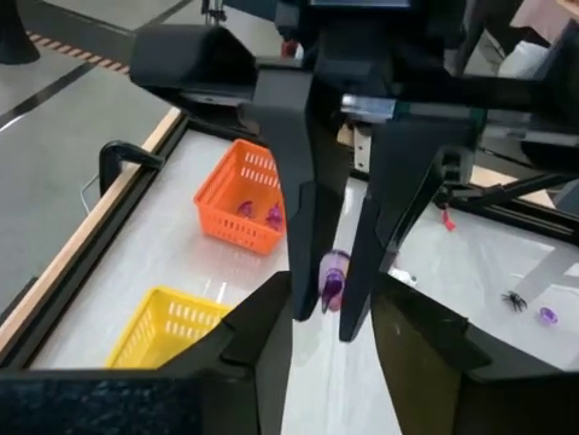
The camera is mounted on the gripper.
Identify whichever of the spot at (454, 213) and the spot at (407, 154) lies farther from the camera.
A) the spot at (454, 213) B) the spot at (407, 154)
A
What distance is there between the spot at (513, 86) and the spot at (407, 154)?
A) 7.4 centimetres B) 3.9 centimetres C) 13.9 centimetres D) 2.0 centimetres
B
From the camera's point of view, is the spot at (363, 370) more than 17 centimetres away?
A) No B) Yes
B
Assess if the spot at (249, 166) is at a larger distance from the camera than the spot at (372, 372).
A) No B) Yes
B
What depth would a depth sensor at the camera report for the spot at (545, 336)?
A) 50.0 centimetres B) 32.5 centimetres
A
dist the spot at (545, 336) to the spot at (249, 166)?
A) 46.1 centimetres B) 79.6 centimetres
A
How much distance separates the camera from the spot at (513, 86)?
A) 11.8 centimetres B) 28.2 centimetres C) 7.7 centimetres D) 18.3 centimetres
A
If you measured straight from the spot at (454, 213) to the spot at (363, 370) with a ruler, what would you get?
A) 9.3 centimetres B) 71.4 centimetres C) 18.4 centimetres D) 36.2 centimetres
D
